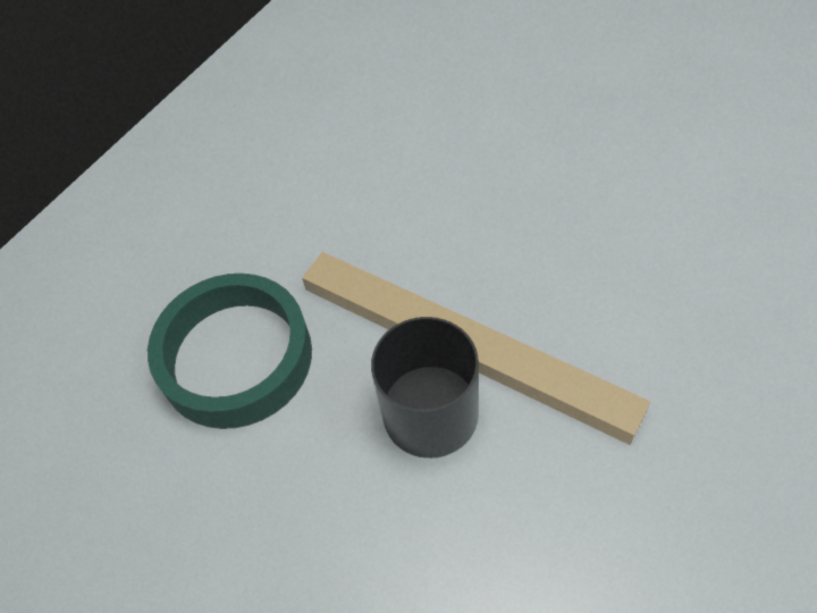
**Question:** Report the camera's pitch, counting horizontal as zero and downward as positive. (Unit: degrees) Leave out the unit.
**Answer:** 57

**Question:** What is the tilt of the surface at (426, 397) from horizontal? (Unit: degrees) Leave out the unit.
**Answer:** 0

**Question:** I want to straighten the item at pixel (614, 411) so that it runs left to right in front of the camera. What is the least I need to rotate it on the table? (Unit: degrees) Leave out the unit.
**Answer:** 31

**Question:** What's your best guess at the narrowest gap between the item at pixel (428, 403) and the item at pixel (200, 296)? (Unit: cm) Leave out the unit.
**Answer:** 5

